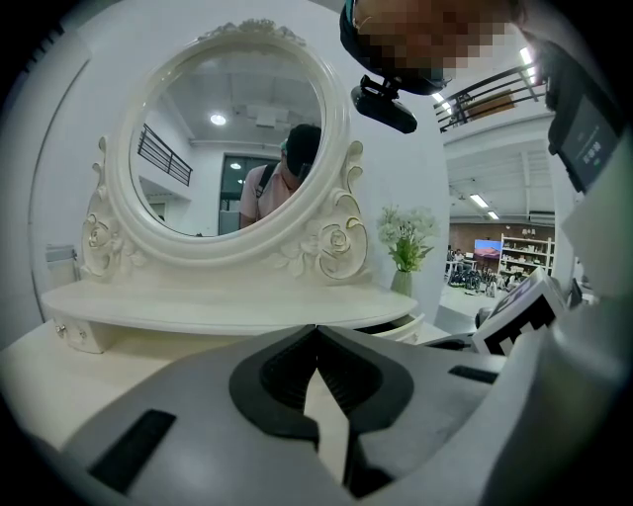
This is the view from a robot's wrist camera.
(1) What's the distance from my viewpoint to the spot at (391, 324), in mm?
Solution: Its depth is about 207 millimetres.
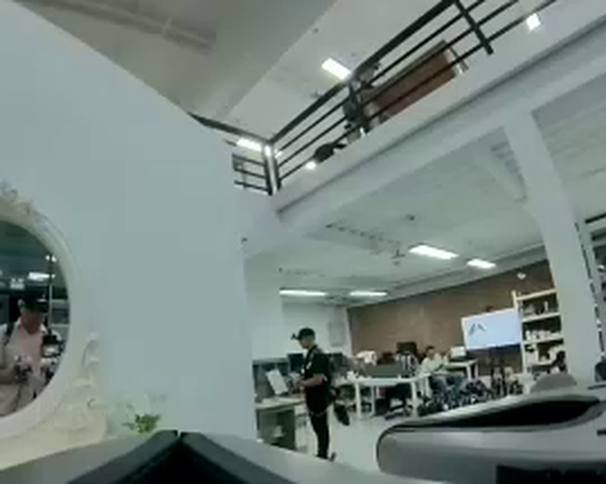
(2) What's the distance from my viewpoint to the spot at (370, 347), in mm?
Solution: Its depth is about 6425 millimetres.
